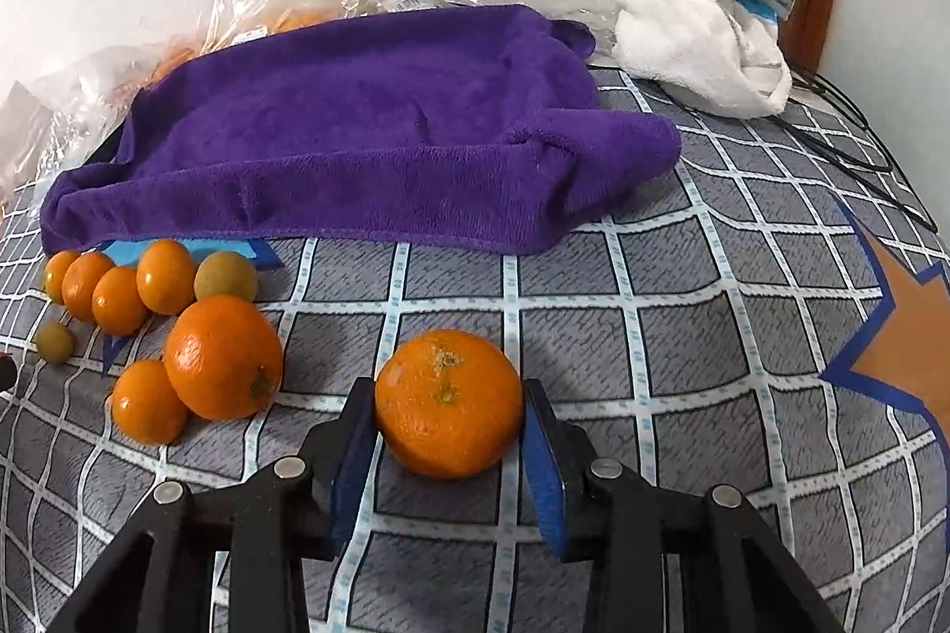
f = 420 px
Prompt: To land on the large orange at pixel (448, 392), should the purple towel at pixel (463, 125) move up or down on screen?
Response: down

Prompt: left or right: which way does the white cloth at pixel (687, 31) go to reach the purple towel at pixel (463, 125)?
Response: left

Prompt: Horizontally in the photo, is the path from the white cloth at pixel (687, 31) to the large orange at pixel (448, 392) to the right or to the left?
Response: left

Prompt: Considering only width, is the large orange at pixel (448, 392) narrow enough to pass between fingers opened to 2 centimeters?
Response: no

Prompt: Which is it for the white cloth at pixel (687, 31) to reach the large orange at pixel (448, 392): farther from the camera, or closer to it?
Response: closer

Prompt: Relative to the purple towel at pixel (463, 125), is the large orange at pixel (448, 392) farther from or closer to the camera?
Response: closer

Prompt: To reach the large orange at pixel (448, 392), which vertical direction in the picture must the white cloth at pixel (687, 31) travel?
Response: down

